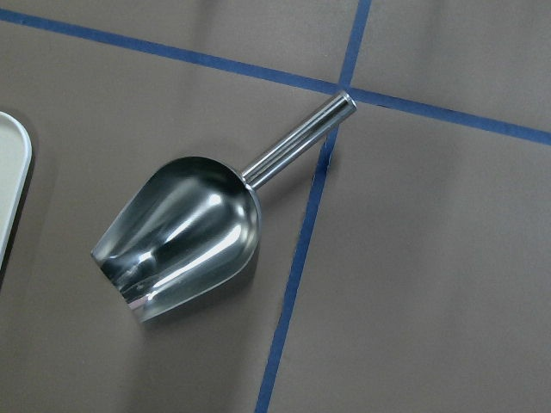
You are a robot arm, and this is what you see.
How far does the surface at (374, 348) sit from the surface at (533, 129), in m? Roughly is fine. Reply in plain English.

About 0.21m.

What distance is the surface at (53, 255) from the camera at, in m? Roughly is fine. Reply in plain English.

Approximately 0.32m.

How far off is the surface at (256, 27) from whoever took this picture, in m? Roughly is fine. Reply in plain English.

The depth is 0.31m.

how far apart the surface at (31, 285) and the surface at (53, 255)
(Unit: m) Roughly is fine. Reply in plain English.

0.03m

Has the surface at (374, 348) got more than 0.2m of space between it and the camera? (Y/N)

Y

Could you work out the distance between the surface at (256, 27) and the surface at (183, 218), in m? Roughly is fine. Reply in plain English.

Estimated: 0.16m.

If I'm looking through this camera, how far away is the surface at (533, 129), in m? Roughly is fine. Reply in plain English.

Maybe 0.31m.

